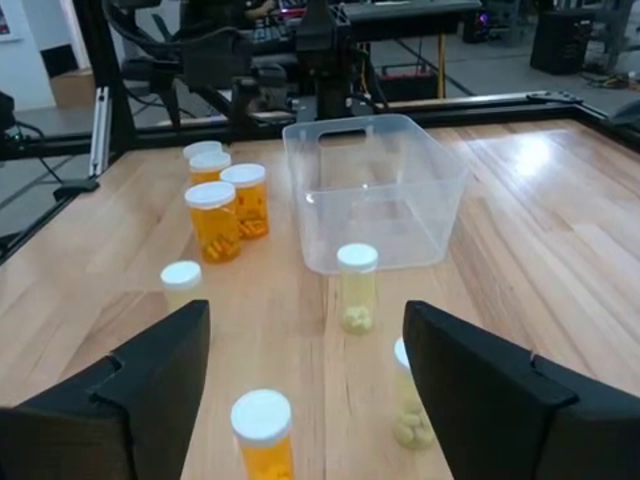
Which is safer from a crop that removes the top part of the photo, the bottle at pixel column 356, row 254 or the white cap at pixel column 262, row 414?
a) the white cap
b) the bottle
a

A robot ignoring depth compares the image sizes of the white cap at pixel column 262, row 414 and the bottle at pixel column 356, row 254. Would it underestimate or overestimate the true size of the bottle at pixel column 356, row 254 relative to the white cap at pixel column 262, row 414?
a) overestimate
b) underestimate
b

Suppose one were moved onto the camera's line of sight to the other, both keeping their distances. Which of the bottle at pixel column 356, row 254 or the white cap at pixel column 262, row 414 would be blocked?
a) the white cap
b) the bottle
b

